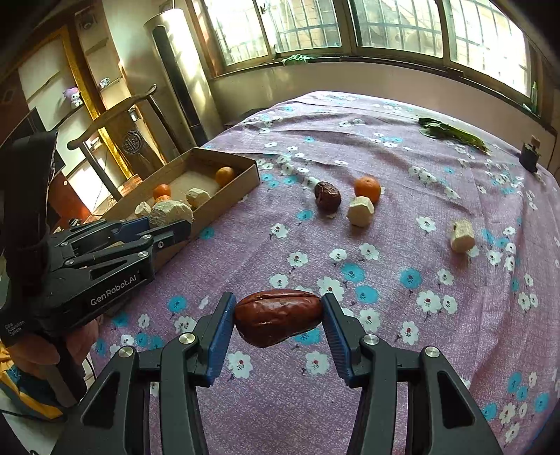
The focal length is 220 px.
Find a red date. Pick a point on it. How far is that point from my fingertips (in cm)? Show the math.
Where the fingertips would meet: at (278, 300), depth ~ 12.9 cm
Red date: at (278, 317), depth ~ 10.1 cm
Forward = object depth - fingertip depth = 10.1 - 12.9 = -2.8 cm
Right of the fingertips ~ 0.0 cm
Down from the fingertips ~ 0.1 cm
Distance = sqrt(forward**2 + right**2 + down**2) = sqrt((-2.8)**2 + 0.0**2 + 0.1**2) = 2.8 cm
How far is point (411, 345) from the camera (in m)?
0.14
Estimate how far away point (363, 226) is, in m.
0.23
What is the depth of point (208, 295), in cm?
20.5
